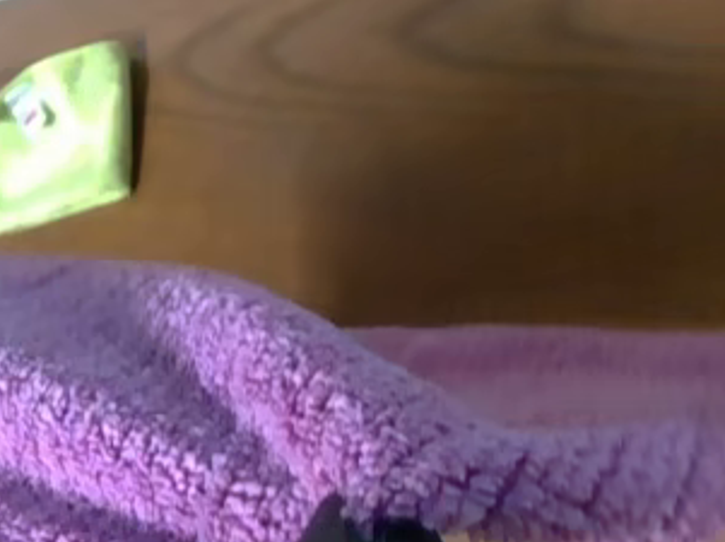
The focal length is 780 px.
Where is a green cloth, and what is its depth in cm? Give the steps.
Position in the image: (49, 133)
Edges: (32, 65), (71, 212)
Span in the image = √((71 − 32)² + (212 − 65)²) = 152 px
Actual span ≈ 11.7 cm
Distance = focal length × actual span ÷ span in the image = 780 × 11.7 ÷ 152 = 60.0 cm
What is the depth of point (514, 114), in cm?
40.4
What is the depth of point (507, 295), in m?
0.379
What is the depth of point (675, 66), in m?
0.362
